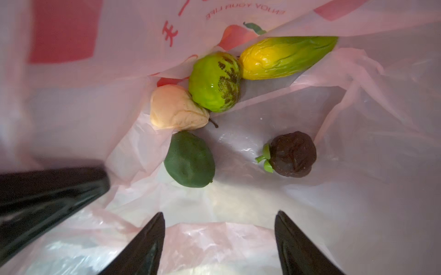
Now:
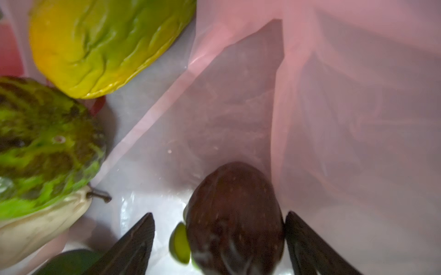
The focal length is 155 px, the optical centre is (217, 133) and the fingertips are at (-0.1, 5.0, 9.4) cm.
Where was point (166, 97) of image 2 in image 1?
[272, 93]
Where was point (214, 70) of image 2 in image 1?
[301, 92]
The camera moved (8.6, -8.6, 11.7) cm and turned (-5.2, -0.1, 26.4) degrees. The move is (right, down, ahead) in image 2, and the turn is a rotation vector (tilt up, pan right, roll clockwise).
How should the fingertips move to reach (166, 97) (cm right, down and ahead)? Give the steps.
In image 1: (272, 93)
Lens distortion: small
Without the rotation = (272, 93) rotated by (5.2, 0.1, -26.4) degrees = (247, 57)
Disparity in x = 247 - 166 = 81 px
Pixels from centre = 247 - 217 = 30 px
Depth = (focal length · move right - pixels from centre · move ahead) / disparity = (155 · 8.6 - 30 · 11.7) / 81 = (1333 - 351) / 81 = 982 / 81 = 12.1 cm
Right of the camera ≈ -4.0 cm
Down from the camera ≈ -2.6 cm
Offset = (right, down, depth) - fingertips = (-4.0, -2.6, 12.1) - (-0.1, 5.0, 9.4) = (-3.9, -7.6, 2.7) cm
Would the fingertips close on that exact spot? no
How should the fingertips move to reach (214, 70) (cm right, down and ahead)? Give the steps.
In image 1: (301, 92)
Lens distortion: small
Without the rotation = (301, 92) rotated by (5.2, 0.1, -26.4) degrees = (273, 42)
Disparity in x = 273 - 214 = 59 px
Pixels from centre = 273 - 217 = 56 px
Depth = (focal length · move right - pixels from centre · move ahead) / disparity = (155 · 8.6 - 56 · 11.7) / 59 = (1333 - 655.2) / 59 = 677.8 / 59 = 11.5 cm
Right of the camera ≈ -0.3 cm
Down from the camera ≈ -4.4 cm
Offset = (right, down, depth) - fingertips = (-0.3, -4.4, 11.5) - (-0.1, 5.0, 9.4) = (-0.2, -9.4, 2.1) cm
Would the fingertips close on that exact spot? no
